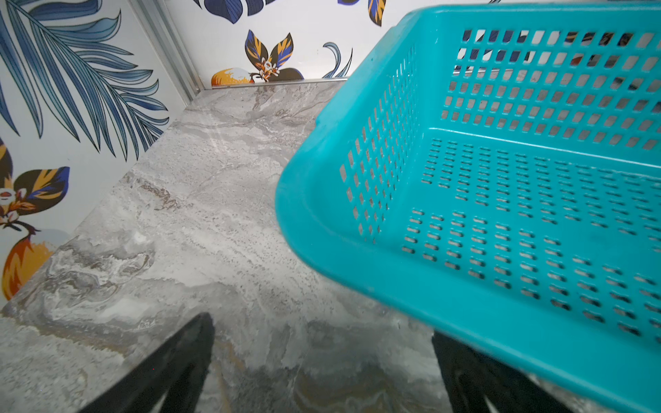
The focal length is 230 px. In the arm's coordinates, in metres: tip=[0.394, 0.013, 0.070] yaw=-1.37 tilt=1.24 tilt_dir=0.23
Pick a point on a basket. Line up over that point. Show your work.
Basket: at (469, 192)
Spot straight below the gripper: (334, 360)
Offset right in the image ~ 0.124 m
Offset up in the image ~ 0.113 m
Image right, in the arm's axes = (cos(yaw), sin(yaw)) = (cos(-1.37), sin(-1.37)) = (0.199, -0.980)
Image up, in the arm's axes = (-sin(yaw), cos(yaw)) = (0.980, 0.199)
Move = offset right * image right + offset up * image up = 0.124 * (0.199, -0.980) + 0.113 * (0.980, 0.199) = (0.135, -0.099) m
Goal = tip + move = (0.394, 0.013) + (0.135, -0.099) = (0.529, -0.086) m
Length of the move = sqrt(0.135**2 + (-0.099)**2) = 0.167 m
Lined up before the move (within 0.02 m)? 0.167 >= 0.02, so no
